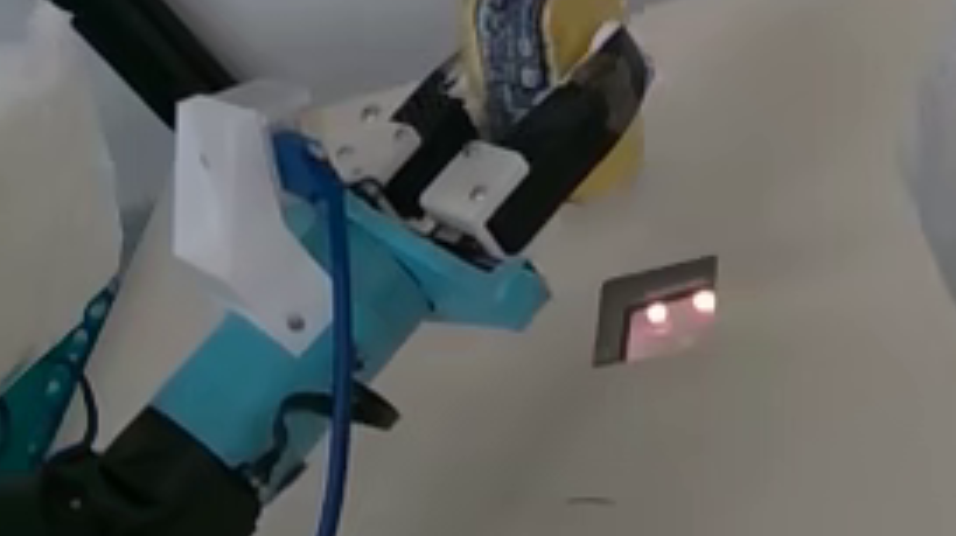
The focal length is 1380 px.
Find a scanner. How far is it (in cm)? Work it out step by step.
Position in the image: (660, 317)
Edge pixels: (598, 325), (714, 298)
Apparent size = √((714 − 598)² + (325 − 298)²) = 119 px
Real size ≈ 5.9 cm
Depth = focal length × real size ÷ apparent size = 1380 × 5.9 ÷ 119 = 68.4 cm
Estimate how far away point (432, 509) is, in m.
0.644
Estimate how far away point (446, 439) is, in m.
0.669
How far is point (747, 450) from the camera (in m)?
0.585
